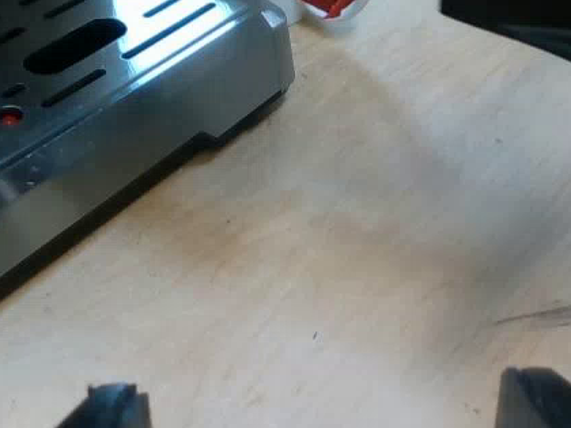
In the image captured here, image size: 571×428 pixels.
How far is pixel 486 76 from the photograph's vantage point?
50.8cm

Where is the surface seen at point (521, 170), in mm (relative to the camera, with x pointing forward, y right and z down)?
(445, 127, -23)

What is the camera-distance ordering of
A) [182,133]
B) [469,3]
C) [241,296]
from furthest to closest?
[182,133]
[241,296]
[469,3]

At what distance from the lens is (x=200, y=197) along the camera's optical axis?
0.399 m

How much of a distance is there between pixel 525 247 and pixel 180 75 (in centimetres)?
18.4

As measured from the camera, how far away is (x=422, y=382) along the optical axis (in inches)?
13.16

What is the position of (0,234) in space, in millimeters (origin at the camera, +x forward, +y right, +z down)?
(310, -106, 8)

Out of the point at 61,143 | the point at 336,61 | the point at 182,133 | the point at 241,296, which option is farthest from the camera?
the point at 336,61

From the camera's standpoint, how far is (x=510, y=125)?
18.64 inches

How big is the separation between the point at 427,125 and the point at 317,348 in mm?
176

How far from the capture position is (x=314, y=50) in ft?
1.660

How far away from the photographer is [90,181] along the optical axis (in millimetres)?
343

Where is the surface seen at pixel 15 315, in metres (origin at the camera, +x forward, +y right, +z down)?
(0.335, -0.109, 0.041)

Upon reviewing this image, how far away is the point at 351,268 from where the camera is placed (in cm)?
37.7

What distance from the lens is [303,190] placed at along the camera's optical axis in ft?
1.351

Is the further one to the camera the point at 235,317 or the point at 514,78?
the point at 514,78

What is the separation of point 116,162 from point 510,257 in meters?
0.190

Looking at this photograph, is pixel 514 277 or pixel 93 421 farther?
pixel 514 277

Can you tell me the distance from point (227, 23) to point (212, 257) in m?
0.118

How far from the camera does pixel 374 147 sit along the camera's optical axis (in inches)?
17.50

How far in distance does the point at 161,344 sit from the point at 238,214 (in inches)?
3.37

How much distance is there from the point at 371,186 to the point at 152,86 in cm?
12.3
